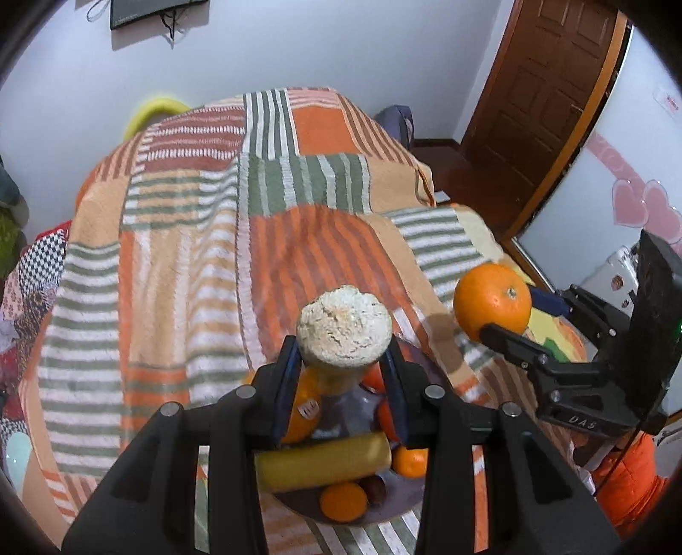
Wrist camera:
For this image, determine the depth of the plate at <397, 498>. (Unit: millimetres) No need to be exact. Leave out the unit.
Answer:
160
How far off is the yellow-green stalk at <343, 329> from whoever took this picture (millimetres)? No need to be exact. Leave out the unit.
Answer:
99
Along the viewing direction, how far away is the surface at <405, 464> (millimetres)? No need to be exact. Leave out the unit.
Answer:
166
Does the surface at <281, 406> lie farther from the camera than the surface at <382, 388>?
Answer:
No
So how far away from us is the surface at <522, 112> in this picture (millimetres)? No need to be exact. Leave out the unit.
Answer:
1233
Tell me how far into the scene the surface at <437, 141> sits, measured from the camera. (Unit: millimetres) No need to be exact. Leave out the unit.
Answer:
1840
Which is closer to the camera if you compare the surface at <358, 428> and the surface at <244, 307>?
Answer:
surface at <358, 428>
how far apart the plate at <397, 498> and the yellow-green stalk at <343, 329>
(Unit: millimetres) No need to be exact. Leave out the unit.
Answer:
186
